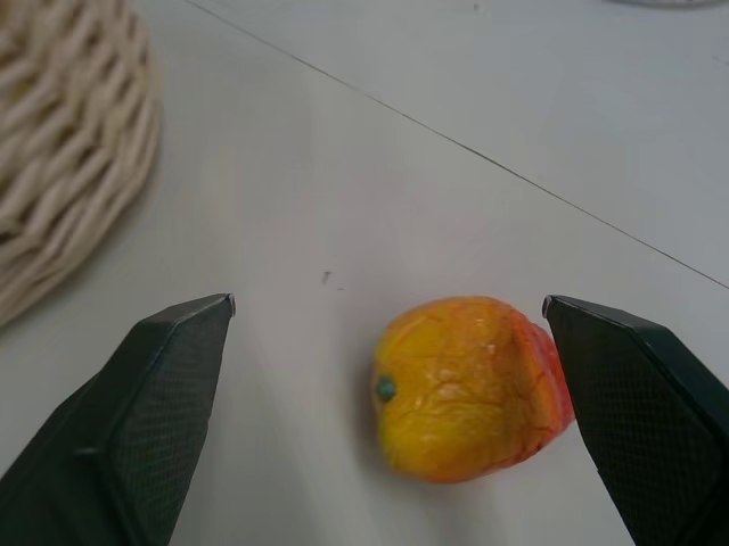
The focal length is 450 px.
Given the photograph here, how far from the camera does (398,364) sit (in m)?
0.108

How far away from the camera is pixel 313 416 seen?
131 mm

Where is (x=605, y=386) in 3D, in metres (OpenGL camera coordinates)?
(0.044, -0.020, -0.078)

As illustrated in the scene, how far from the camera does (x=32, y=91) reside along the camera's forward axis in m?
0.105

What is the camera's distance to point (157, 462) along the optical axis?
6.4 centimetres

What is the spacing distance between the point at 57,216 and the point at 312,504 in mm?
102

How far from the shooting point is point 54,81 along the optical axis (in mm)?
109

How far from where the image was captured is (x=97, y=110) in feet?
0.407

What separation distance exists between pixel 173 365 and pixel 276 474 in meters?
0.066

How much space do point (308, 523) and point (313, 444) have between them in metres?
0.020

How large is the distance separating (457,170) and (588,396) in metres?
0.126

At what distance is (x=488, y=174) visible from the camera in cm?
19.1

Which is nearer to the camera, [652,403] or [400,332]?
[652,403]

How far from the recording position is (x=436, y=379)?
0.337 feet

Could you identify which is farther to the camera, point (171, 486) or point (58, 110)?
point (58, 110)

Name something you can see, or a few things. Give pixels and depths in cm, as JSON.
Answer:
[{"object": "small orange-yellow fruit", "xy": [469, 385], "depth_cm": 10.1}]

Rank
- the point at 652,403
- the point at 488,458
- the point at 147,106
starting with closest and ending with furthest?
the point at 652,403, the point at 488,458, the point at 147,106

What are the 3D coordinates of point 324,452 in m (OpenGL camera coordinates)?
(-0.010, -0.051, -0.126)
